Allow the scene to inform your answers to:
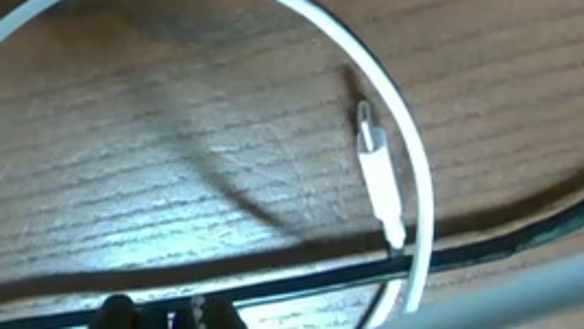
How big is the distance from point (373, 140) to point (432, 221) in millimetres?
22

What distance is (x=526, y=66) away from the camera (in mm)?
157

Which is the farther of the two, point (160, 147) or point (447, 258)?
point (447, 258)

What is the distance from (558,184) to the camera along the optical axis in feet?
0.55

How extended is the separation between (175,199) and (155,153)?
1.1cm

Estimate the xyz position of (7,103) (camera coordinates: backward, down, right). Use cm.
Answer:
(-13.6, -1.2, -5.7)

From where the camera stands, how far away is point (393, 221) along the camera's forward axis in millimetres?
161

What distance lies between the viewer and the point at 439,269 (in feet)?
0.54

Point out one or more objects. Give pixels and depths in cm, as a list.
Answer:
- small white plug (380,160): 15.6 cm

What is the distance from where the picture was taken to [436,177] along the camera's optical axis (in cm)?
16.0

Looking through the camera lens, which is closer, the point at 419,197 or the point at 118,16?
the point at 118,16

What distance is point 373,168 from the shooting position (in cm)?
15.6

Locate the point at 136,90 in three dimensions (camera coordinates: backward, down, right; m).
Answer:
(-0.140, -0.015, -0.032)

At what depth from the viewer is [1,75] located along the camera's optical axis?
0.438ft

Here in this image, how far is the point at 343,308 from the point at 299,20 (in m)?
0.07

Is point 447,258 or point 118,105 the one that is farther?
point 447,258

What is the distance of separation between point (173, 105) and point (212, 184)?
0.062ft

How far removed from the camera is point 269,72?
0.477 feet
